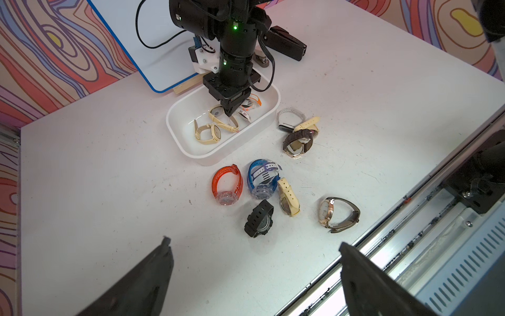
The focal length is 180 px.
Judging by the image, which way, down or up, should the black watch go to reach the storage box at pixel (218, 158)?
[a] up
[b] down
a
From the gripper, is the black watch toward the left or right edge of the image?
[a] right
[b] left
a
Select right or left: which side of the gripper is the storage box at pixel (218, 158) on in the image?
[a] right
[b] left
b
